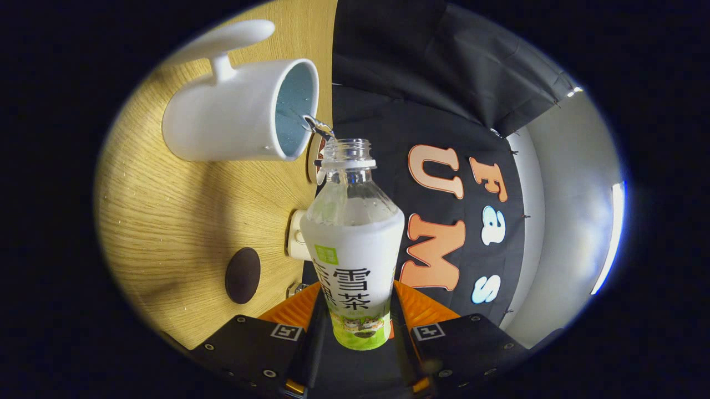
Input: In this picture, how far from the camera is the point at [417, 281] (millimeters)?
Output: approximately 638 mm
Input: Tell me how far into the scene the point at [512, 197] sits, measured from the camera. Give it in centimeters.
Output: approximately 88.6 cm
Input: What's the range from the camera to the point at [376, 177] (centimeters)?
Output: approximately 73.4 cm
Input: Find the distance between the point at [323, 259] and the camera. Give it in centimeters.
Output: approximately 8.8 cm
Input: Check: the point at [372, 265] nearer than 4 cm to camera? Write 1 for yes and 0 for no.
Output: 0
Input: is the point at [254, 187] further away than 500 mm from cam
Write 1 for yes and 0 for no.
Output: 0
